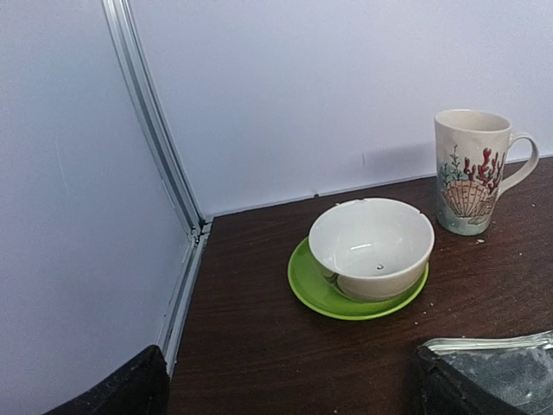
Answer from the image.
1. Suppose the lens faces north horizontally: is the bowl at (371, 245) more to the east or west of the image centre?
East.
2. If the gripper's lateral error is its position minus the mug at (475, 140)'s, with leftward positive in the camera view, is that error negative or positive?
Positive.
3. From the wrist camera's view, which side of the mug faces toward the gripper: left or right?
Left.
